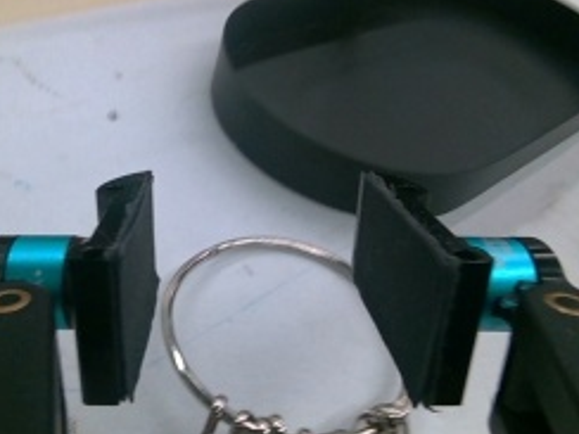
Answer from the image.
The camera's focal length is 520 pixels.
**Of the spot at pixel column 115, row 257 and the spot at pixel column 513, row 72, which sits deeper in the scene?**
The spot at pixel column 513, row 72.

**From the camera, how far is the spot at pixel column 17, row 262? Use inches.**
3 inches.

**Does the spot at pixel column 281, row 167 fall at a range of less than 4 inches from the camera?**
No.

